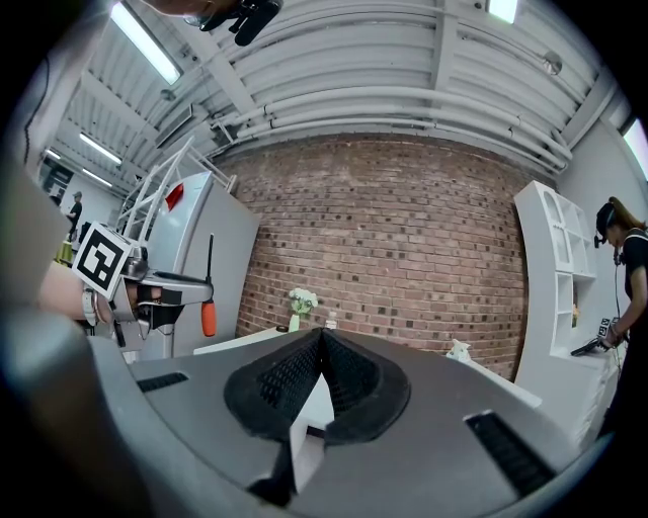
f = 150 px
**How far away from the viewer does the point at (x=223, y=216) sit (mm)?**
772 mm.

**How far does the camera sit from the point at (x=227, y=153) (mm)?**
1660 mm.

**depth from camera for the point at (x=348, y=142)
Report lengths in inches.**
48.3 in.

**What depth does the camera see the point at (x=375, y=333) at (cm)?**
83.0 cm.

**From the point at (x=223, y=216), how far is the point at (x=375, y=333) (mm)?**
1117 mm.

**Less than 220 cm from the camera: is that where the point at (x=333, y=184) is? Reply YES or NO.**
YES.

